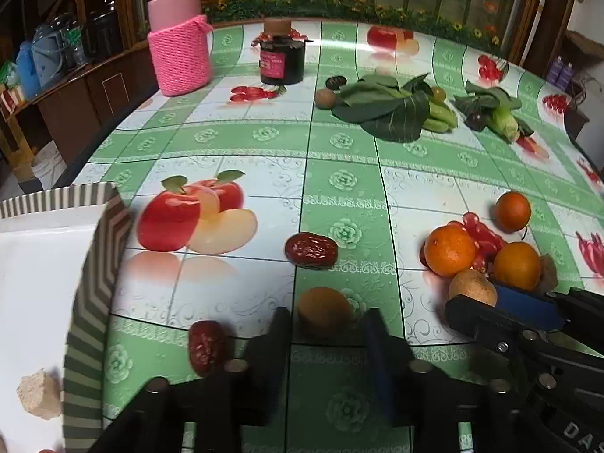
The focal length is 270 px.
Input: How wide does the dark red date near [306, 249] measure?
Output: 1.8 cm
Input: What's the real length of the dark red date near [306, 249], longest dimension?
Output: 2.8 cm
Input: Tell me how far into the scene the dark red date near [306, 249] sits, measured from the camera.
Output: 14.0 cm
